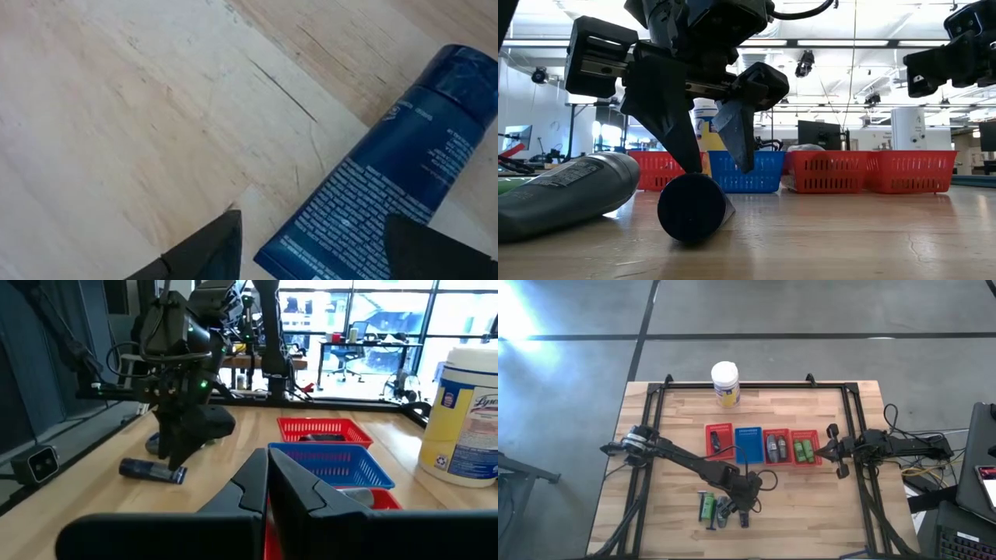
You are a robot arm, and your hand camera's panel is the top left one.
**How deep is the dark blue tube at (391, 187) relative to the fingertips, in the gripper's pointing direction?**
2.3 centimeters

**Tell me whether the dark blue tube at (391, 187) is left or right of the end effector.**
right

